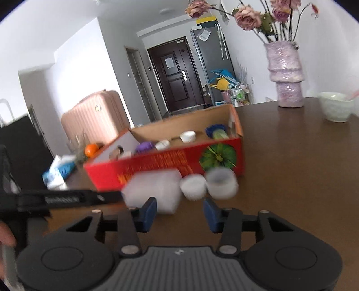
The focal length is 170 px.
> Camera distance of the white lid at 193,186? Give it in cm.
24.1 centimetres.
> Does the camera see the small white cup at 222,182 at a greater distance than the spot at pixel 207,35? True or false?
False.
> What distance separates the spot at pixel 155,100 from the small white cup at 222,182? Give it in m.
4.047 metres.
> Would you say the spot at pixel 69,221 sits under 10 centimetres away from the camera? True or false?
False.
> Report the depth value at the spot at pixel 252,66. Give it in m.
1.400 metres.
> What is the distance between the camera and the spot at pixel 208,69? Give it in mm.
2564 millimetres.
